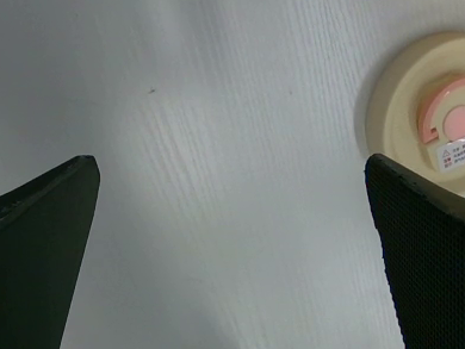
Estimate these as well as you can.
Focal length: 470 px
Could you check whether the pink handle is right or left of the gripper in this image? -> right
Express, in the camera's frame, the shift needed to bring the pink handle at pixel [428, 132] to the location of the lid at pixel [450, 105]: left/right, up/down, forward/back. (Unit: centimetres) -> 1.4 cm right, 1.8 cm up and 0.1 cm back
